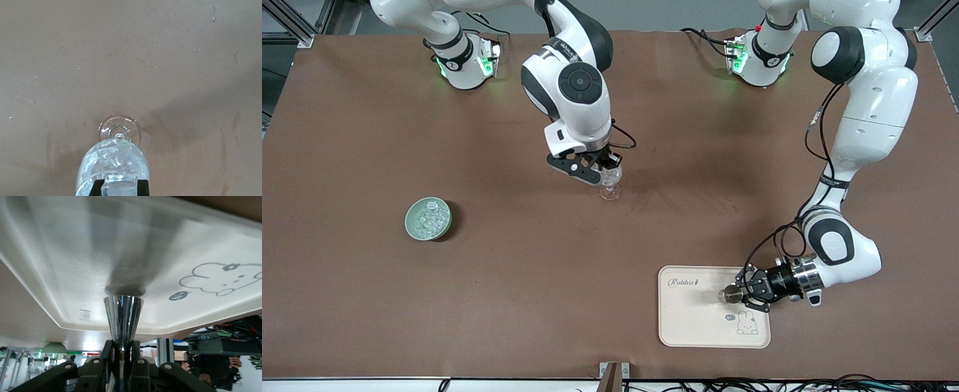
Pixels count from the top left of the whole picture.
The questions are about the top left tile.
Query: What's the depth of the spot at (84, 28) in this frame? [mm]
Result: Approximately 364 mm
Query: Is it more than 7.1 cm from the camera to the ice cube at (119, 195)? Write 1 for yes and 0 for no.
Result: 1
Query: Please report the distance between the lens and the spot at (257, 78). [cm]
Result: Approximately 37.3 cm
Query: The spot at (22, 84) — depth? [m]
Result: Approximately 0.378 m
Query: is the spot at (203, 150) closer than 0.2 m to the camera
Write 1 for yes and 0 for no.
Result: 0
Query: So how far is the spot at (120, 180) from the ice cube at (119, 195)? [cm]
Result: Approximately 1.1 cm
